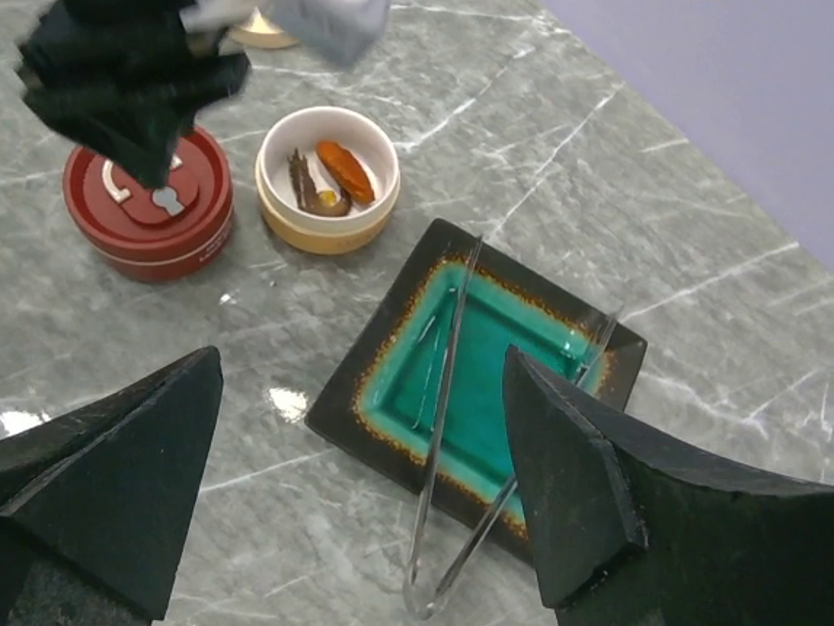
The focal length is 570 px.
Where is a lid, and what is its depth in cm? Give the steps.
Position in the image: (133, 222)
Endpoints: (70, 211), (231, 186)
Span in pixels = sqrt((231 - 70)^2 + (211 - 186)^2) = 163 px
Actual span: about 11.0 cm
Depth = focal length * actual span / span in pixels = 570 * 11.0 / 163 = 38.5 cm
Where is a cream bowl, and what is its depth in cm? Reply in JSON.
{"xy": [312, 125], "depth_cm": 47.7}
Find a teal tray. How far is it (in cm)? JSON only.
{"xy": [376, 406], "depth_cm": 42.1}
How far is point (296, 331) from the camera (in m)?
0.45
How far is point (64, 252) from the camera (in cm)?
44.7
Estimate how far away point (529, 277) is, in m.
0.48
